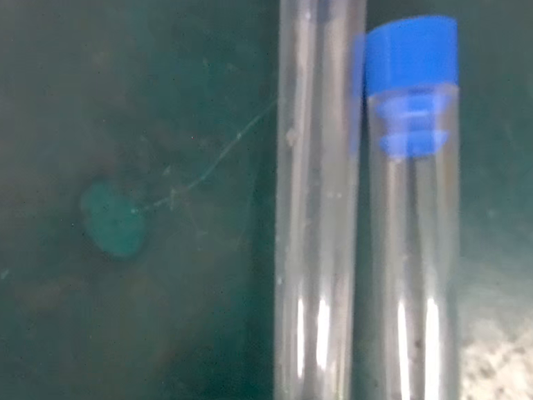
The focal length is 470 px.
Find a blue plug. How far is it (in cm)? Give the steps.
Location: (411, 50)
Edges: (365, 86), (456, 86)
Size in the image = 456 - 365 = 91 px
Physical size: about 1.5 cm
Distance = focal length * physical size / size in the image = 470 * 1.5 / 91 = 7.7 cm
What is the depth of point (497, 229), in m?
0.09
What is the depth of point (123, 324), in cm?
9.4
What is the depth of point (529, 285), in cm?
8.8
